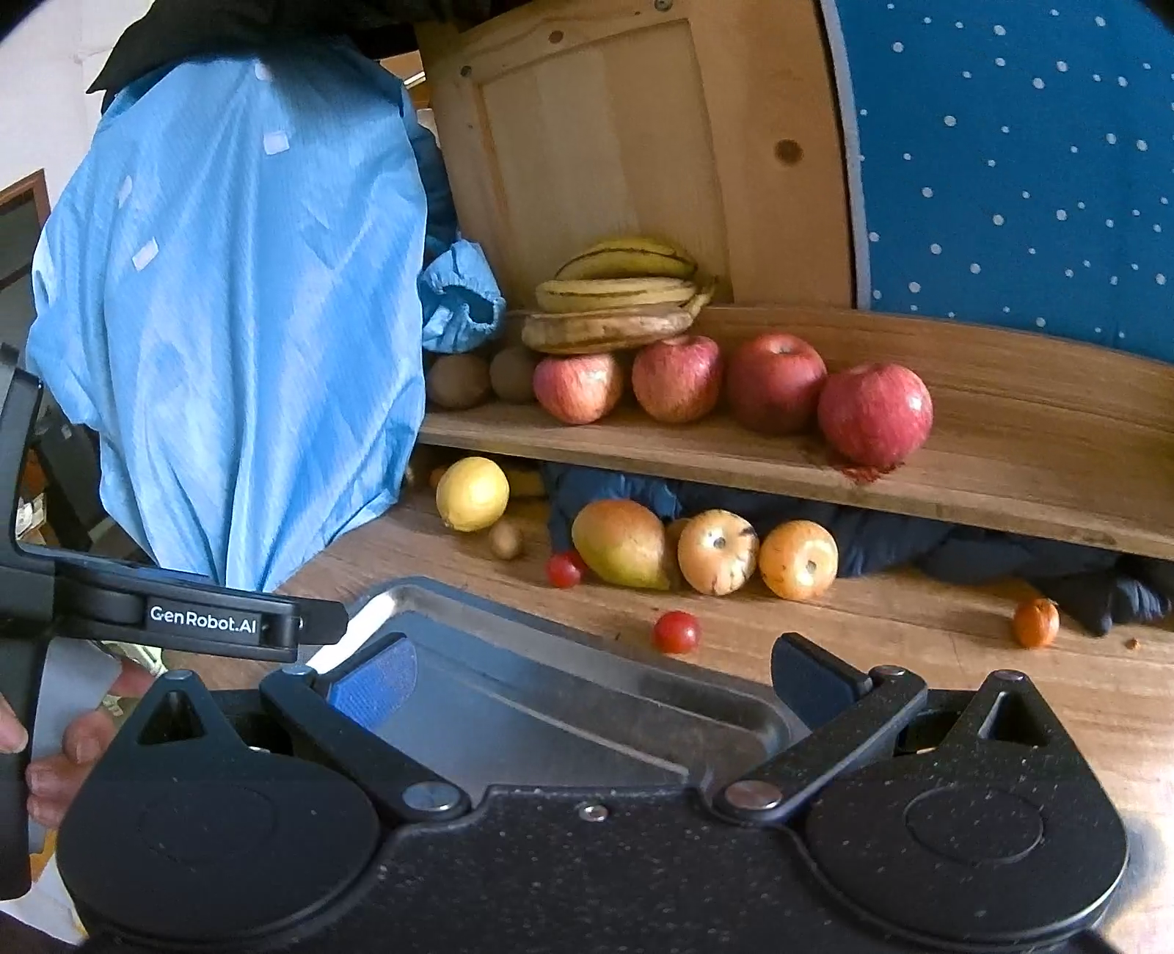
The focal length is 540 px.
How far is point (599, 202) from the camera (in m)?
0.385
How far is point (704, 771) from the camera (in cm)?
22.1
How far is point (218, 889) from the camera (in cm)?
3.2
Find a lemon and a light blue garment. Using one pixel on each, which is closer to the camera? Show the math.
Lemon: at (475, 488), depth ≈ 39.8 cm
Light blue garment: at (230, 253), depth ≈ 31.4 cm
Compare the depths: 31.4 < 39.8
Answer: light blue garment
